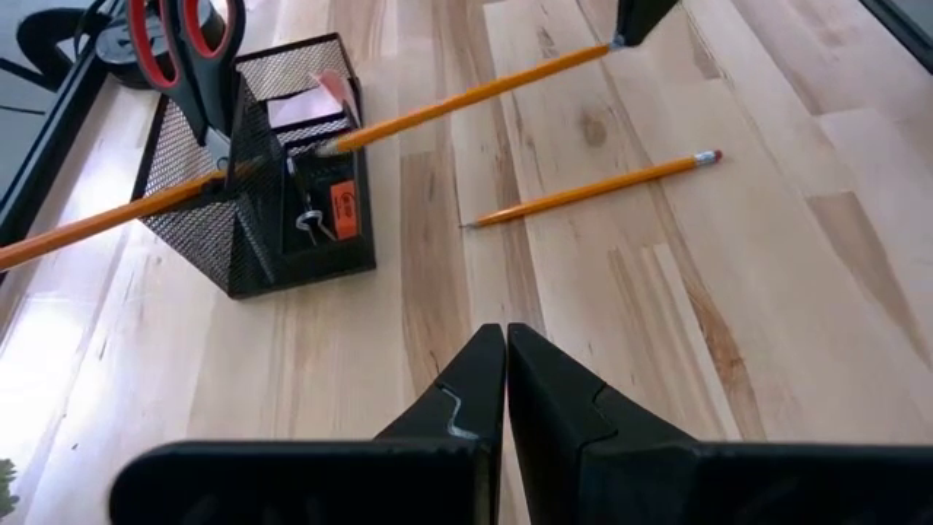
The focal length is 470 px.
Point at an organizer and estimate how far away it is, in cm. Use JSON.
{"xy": [231, 232], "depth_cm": 28.0}
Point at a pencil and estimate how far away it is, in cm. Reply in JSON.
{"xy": [707, 158], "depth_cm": 33.4}
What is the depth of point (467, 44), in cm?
44.5
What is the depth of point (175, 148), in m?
0.29
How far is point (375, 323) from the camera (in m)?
0.31
